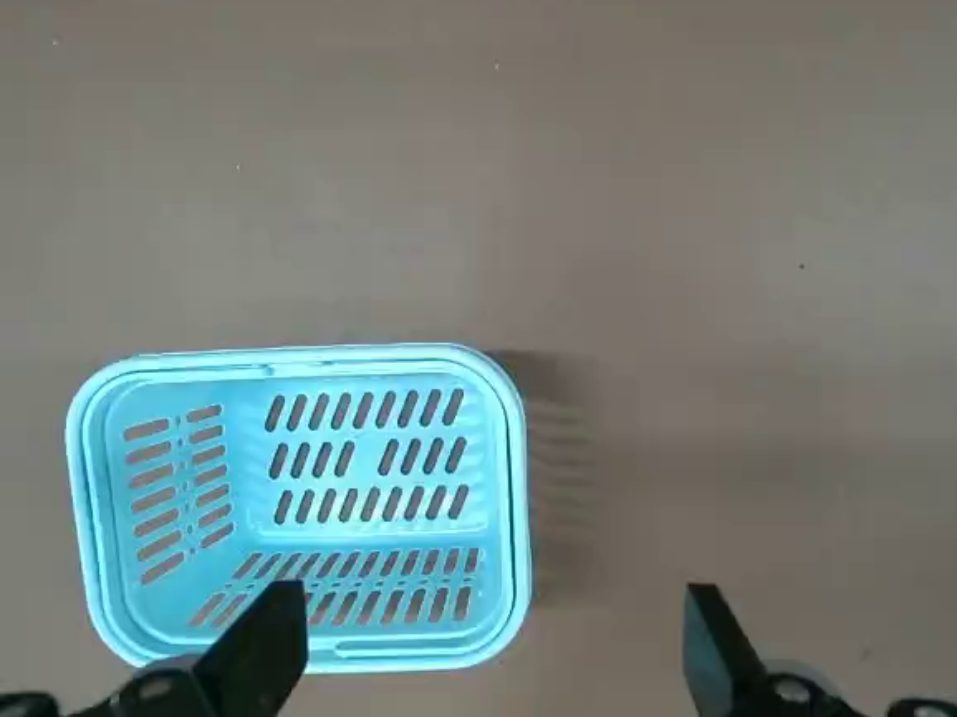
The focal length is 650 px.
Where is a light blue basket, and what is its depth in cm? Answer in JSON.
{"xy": [300, 361], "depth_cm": 43.8}
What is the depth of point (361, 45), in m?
0.584
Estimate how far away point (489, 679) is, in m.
0.654
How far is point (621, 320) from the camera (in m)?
0.609
